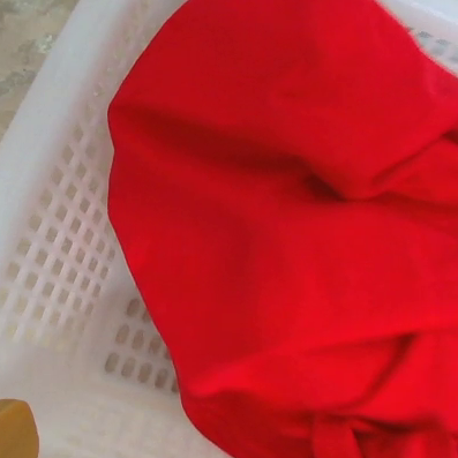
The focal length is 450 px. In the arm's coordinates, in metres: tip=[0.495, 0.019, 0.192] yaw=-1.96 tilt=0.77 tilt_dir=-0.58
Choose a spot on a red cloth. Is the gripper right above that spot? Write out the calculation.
Red cloth: pixel (359, 260)
Spot straight below the gripper: (205, 401)
Offset right in the image ≈ 0.056 m
Offset up in the image ≈ 0.056 m
Image right, in the arm's axes = (cos(yaw), sin(yaw)) = (cos(-1.96), sin(-1.96)) = (-0.379, -0.925)
Image up, in the arm's axes = (-sin(yaw), cos(yaw)) = (0.925, -0.379)
Move = offset right × image right + offset up × image up = 0.056 × (-0.379, -0.925) + 0.056 × (0.925, -0.379) = (0.031, -0.073) m
Goal = tip + move = (0.495, 0.019) + (0.031, -0.073) = (0.526, -0.054) m
Length of the move = √(0.031² + (-0.073)²) = 0.079 m
Lined up (within 0.02 m)? 0.079 ≥ 0.02, so no
